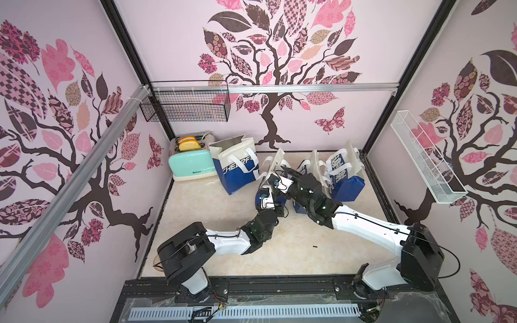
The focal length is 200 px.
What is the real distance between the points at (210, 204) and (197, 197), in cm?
9.2
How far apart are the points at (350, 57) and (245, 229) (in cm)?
84.9
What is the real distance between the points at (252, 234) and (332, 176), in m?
0.515
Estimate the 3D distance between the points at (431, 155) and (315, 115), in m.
0.548
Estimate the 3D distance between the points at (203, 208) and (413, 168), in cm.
96.9
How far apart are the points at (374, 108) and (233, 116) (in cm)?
77.1
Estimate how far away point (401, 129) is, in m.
0.941
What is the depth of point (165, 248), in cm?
46.5
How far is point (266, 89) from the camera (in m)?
0.937
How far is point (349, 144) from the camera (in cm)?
91.9
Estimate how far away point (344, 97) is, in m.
1.007
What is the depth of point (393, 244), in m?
0.450
